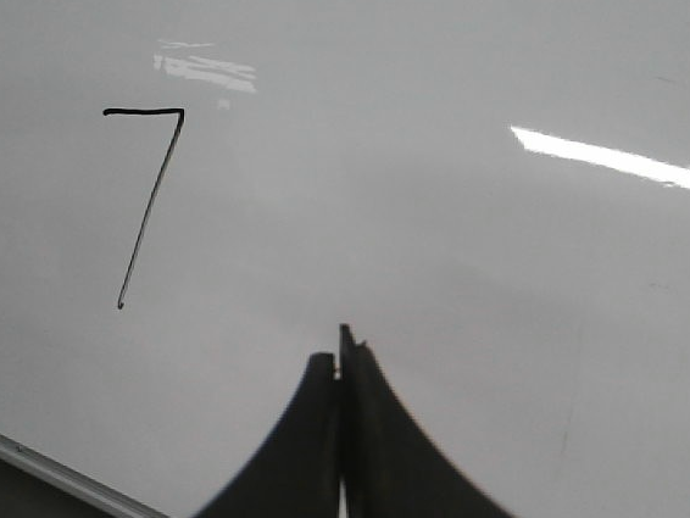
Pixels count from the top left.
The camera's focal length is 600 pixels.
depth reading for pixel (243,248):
15 in.
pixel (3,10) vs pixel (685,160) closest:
Pixel (685,160).
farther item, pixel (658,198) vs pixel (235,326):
Pixel (235,326).
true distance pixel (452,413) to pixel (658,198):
6 in.
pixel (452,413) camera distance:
13 in.
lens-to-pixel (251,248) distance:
15 in.
